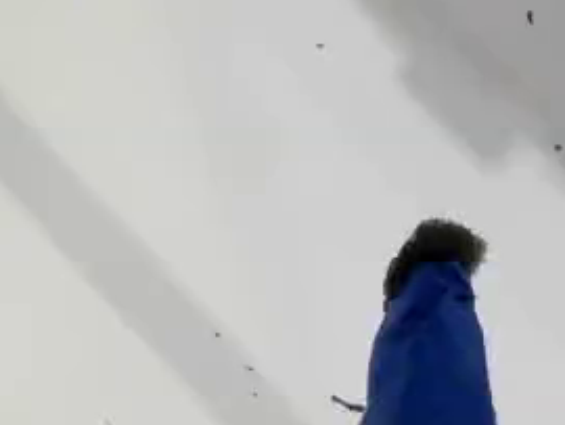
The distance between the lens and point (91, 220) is 319 mm.
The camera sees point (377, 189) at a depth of 246 mm.
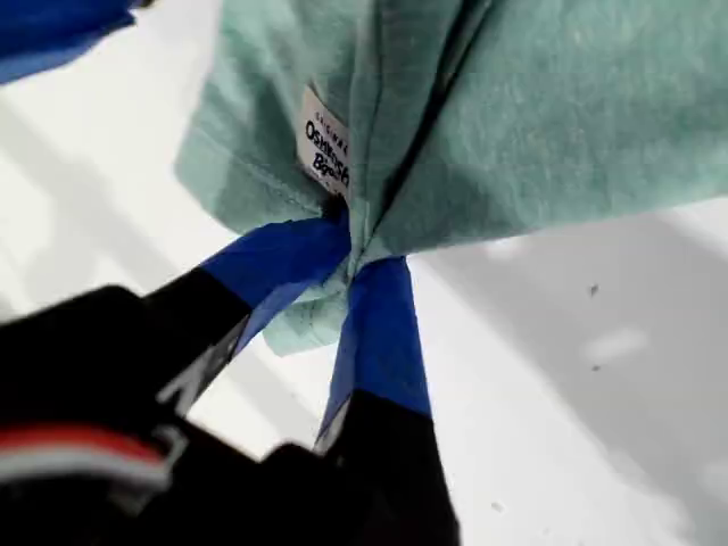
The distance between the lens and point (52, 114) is 233 mm.
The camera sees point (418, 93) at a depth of 124 mm.
